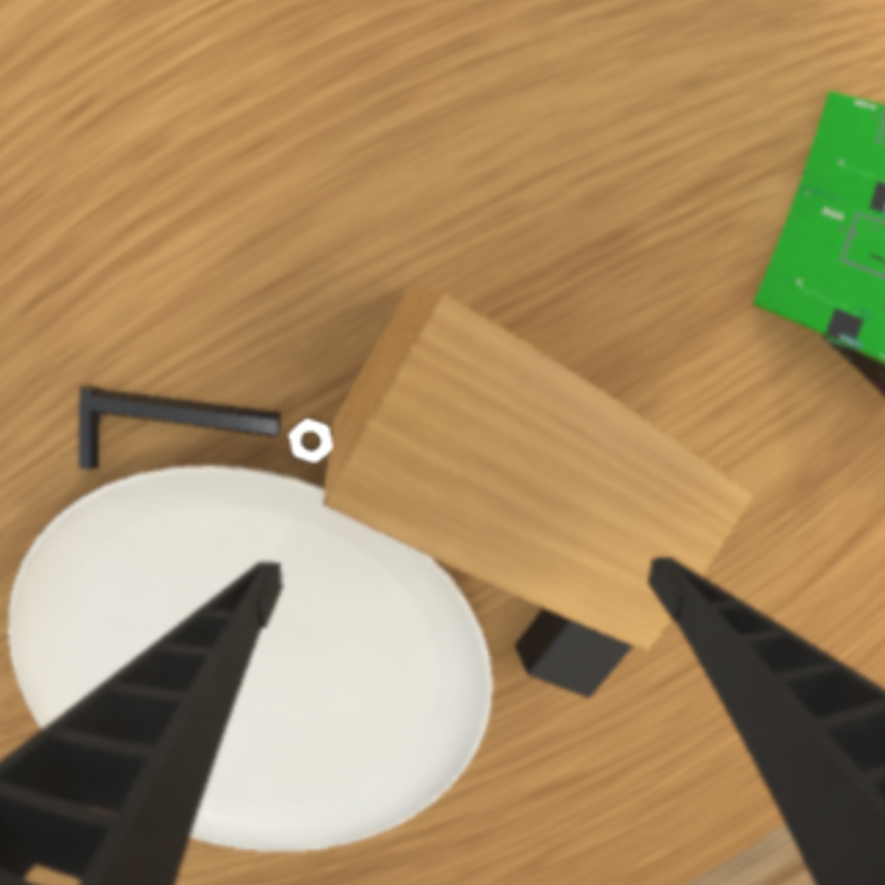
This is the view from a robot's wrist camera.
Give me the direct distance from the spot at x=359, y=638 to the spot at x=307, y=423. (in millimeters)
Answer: 91 mm
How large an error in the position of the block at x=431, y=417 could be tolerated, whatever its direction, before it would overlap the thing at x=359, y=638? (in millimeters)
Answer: 17 mm
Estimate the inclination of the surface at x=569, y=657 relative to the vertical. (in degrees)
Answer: 90°
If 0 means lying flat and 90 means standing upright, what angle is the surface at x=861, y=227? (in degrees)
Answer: 54°
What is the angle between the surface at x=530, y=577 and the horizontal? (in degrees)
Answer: 0°
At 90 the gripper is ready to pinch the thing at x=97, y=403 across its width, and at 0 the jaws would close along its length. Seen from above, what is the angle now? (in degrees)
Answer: 9°
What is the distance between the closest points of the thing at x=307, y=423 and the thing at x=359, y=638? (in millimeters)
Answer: 9 mm
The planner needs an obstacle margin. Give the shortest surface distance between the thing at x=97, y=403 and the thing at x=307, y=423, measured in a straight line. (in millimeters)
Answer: 4 mm
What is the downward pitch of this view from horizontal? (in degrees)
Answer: 72°
